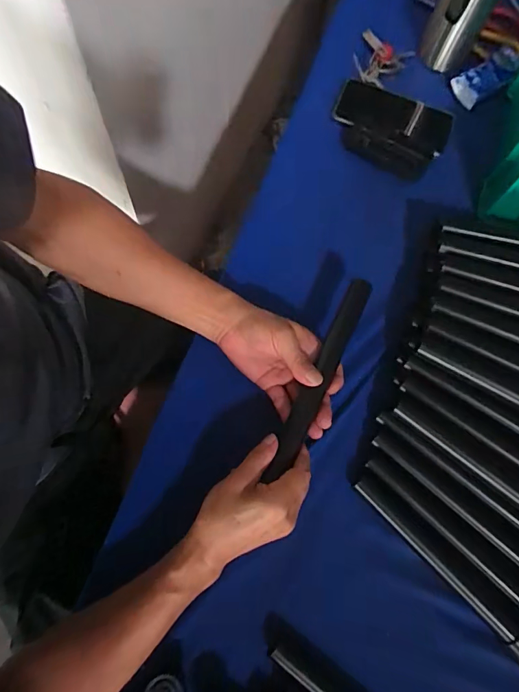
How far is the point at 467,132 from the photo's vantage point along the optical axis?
61.4 cm

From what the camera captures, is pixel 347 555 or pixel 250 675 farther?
pixel 347 555

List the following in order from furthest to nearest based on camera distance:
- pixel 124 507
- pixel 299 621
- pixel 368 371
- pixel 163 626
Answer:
pixel 368 371 > pixel 124 507 > pixel 299 621 > pixel 163 626

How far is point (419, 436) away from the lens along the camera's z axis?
16.92 inches

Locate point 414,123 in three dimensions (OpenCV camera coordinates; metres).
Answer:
(0.215, -0.302, 0.604)

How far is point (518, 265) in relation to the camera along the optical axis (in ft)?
1.547

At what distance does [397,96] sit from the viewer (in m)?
0.621

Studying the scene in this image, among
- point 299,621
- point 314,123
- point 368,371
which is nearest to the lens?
point 299,621

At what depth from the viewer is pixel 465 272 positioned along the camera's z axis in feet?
1.540

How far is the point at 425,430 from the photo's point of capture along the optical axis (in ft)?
1.399

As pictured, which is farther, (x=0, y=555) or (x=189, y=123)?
(x=189, y=123)

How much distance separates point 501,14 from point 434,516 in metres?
0.744

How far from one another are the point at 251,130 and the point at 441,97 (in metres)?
0.639

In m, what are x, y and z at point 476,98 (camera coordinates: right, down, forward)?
(0.305, -0.342, 0.620)

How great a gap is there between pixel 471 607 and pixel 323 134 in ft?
1.982

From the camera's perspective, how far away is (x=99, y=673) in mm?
297

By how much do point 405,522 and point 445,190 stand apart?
0.441 metres

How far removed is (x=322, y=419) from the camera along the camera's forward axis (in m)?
0.409

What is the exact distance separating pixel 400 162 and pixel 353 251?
15.2 centimetres

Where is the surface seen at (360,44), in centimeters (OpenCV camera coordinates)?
(14.5, -42.8, 63.9)

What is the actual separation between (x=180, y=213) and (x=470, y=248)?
0.886 m

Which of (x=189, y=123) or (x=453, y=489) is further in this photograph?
(x=189, y=123)

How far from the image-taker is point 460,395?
17.17 inches
